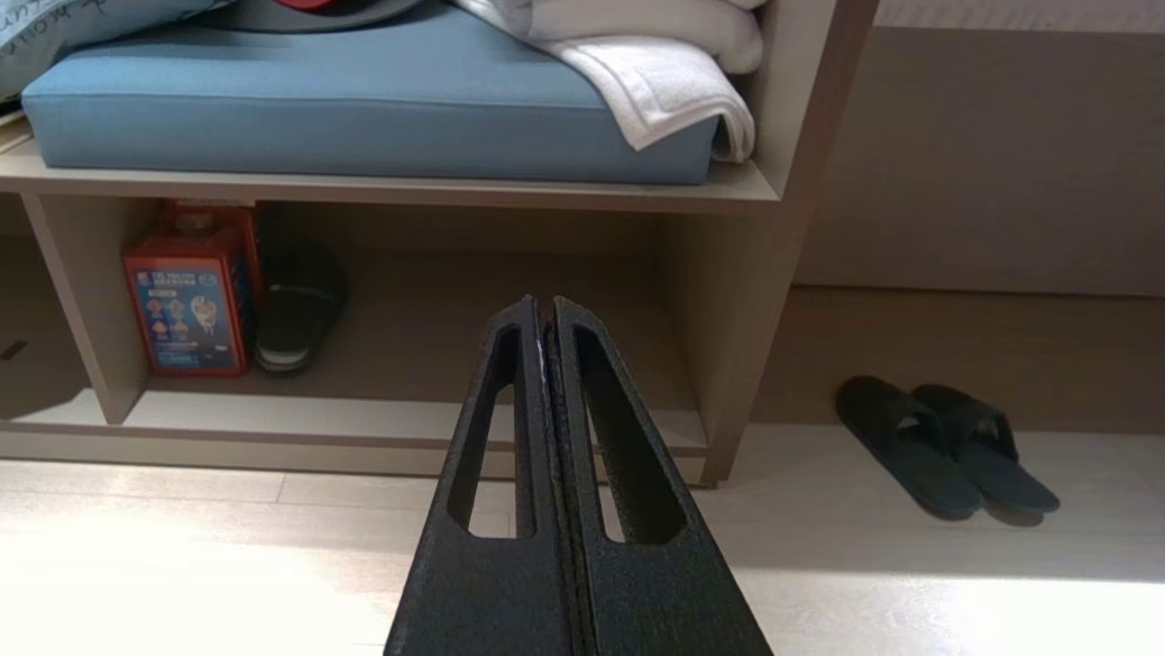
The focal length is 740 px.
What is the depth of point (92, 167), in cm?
76.5
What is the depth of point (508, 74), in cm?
75.5
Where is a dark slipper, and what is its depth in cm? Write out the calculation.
Location: (888, 419)
Endpoints: (851, 380), (976, 510)
Apparent span = √((976 - 851)² + (510 - 380)²) = 180 px
Real span ≈ 25.1 cm
Distance = focal length · real span / apparent span = 740 · 25.1 / 180 = 103.2 cm
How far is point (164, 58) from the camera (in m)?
0.769
